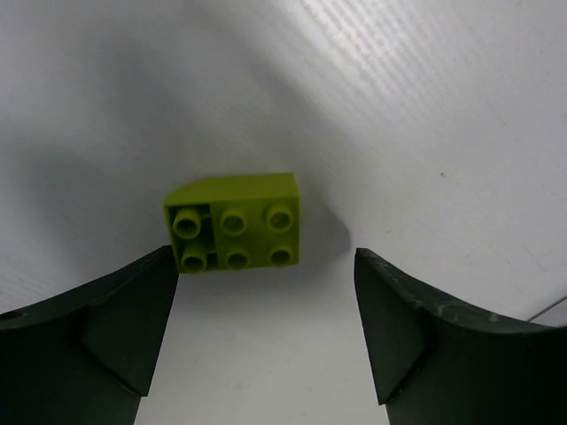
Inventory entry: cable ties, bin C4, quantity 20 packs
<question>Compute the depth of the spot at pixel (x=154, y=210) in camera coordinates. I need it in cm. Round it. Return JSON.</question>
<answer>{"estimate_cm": 14}</answer>
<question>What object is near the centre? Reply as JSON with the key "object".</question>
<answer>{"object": "green toy building brick"}</answer>
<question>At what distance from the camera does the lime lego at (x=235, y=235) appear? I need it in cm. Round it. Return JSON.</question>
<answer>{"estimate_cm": 12}</answer>
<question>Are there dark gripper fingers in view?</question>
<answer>Yes, two of them.</answer>
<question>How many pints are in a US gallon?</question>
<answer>8 pints</answer>
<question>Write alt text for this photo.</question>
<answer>A green toy brick lies on a pale surface between two dark gripper fingers.</answer>
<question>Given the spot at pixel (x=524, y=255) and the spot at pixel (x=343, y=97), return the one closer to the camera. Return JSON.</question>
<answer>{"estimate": "spot at pixel (x=343, y=97)"}</answer>
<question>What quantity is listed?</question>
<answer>20 packs</answer>
